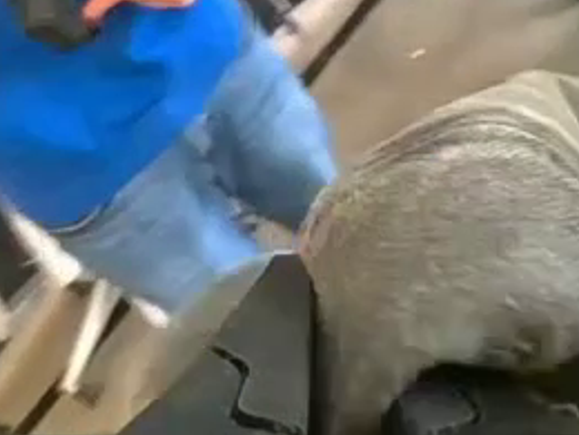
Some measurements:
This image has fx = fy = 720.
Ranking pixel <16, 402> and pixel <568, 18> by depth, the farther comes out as pixel <16, 402>.
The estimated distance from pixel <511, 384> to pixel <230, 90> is 0.8 m.
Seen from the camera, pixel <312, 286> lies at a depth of 0.1 m.
